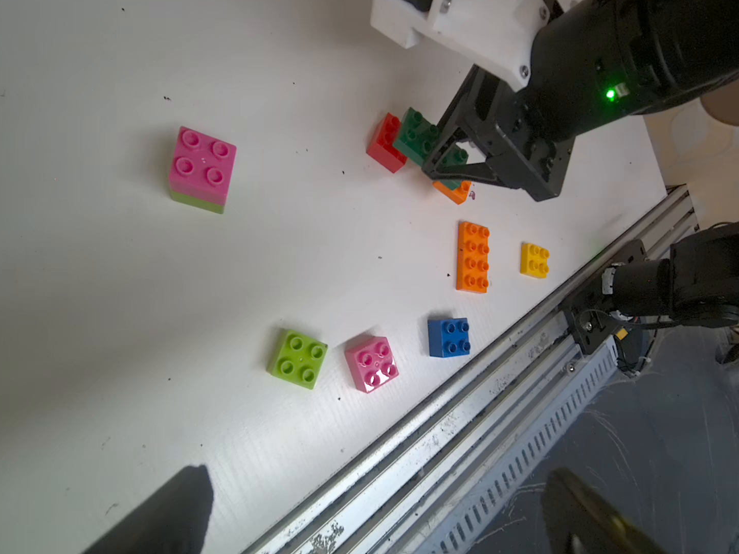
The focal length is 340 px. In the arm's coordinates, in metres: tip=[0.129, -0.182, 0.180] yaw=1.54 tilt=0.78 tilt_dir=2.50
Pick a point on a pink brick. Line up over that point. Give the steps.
Pink brick: at (373, 367)
Where the gripper would land: (258, 400)
Offset right in the picture ≈ 0.082 m
Offset up in the picture ≈ 0.020 m
Picture right, in the arm's axes = (cos(yaw), sin(yaw)) = (cos(1.54), sin(1.54)) = (0.031, 1.000)
Picture up, in the arm's axes = (-sin(yaw), cos(yaw)) = (-1.000, 0.031)
Move = offset right × picture right + offset up × picture up = 0.082 × (0.031, 1.000) + 0.020 × (-1.000, 0.031) = (-0.017, 0.083) m
New position = tip + move = (0.129, -0.182) + (-0.017, 0.083) = (0.112, -0.099) m
Distance to move = √((-0.017)² + 0.083²) = 0.085 m
Lined up before the move (within 0.02 m)? 0.085 ≥ 0.02, so no
